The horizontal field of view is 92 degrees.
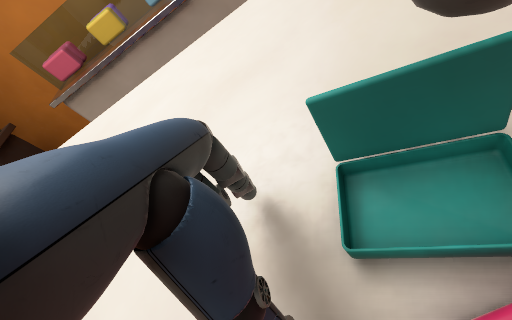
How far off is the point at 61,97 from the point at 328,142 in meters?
2.614

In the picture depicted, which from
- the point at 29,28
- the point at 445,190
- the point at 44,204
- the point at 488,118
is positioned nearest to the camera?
the point at 44,204

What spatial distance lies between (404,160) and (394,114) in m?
0.071

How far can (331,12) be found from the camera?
0.532m

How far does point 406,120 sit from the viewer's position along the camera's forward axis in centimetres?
22.2

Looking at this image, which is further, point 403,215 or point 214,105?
point 214,105

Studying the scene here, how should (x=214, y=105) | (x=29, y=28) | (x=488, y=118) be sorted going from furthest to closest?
(x=29, y=28) → (x=214, y=105) → (x=488, y=118)

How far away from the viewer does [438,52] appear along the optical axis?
1.099 ft

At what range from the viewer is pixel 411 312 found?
205 millimetres

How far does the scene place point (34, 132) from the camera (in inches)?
114.57

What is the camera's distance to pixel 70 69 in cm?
213.3

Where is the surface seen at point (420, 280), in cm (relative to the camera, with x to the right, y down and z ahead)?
(14.1, 10.4, 21.3)

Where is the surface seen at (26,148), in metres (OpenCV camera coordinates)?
(-2.234, -0.112, 2.413)

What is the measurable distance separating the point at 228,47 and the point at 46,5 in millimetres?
2554

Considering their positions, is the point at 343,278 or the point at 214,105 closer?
the point at 343,278

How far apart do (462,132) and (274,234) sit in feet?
0.717

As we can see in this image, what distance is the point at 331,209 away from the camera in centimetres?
28.8

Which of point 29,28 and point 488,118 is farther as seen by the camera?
point 29,28

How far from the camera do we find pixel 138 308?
1.149 ft

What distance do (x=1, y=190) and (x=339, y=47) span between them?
1.610 feet

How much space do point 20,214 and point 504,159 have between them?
0.331 metres

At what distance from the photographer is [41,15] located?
224.0 cm

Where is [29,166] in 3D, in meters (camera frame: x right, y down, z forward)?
(-0.071, 0.002, 0.078)
